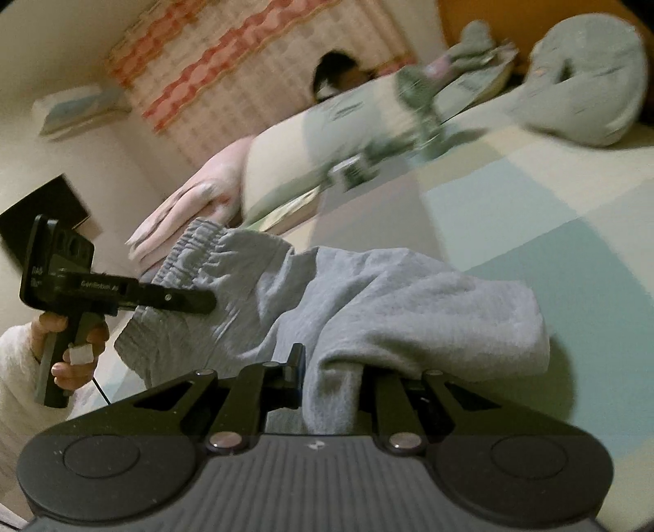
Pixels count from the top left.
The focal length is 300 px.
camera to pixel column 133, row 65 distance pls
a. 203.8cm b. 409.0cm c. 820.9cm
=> a
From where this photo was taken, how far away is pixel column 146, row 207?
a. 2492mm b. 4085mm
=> a
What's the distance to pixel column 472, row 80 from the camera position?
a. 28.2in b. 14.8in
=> a
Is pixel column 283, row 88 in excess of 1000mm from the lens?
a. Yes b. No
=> a
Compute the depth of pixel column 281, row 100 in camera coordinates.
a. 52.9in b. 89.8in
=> b
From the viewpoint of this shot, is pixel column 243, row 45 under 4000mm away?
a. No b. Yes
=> b
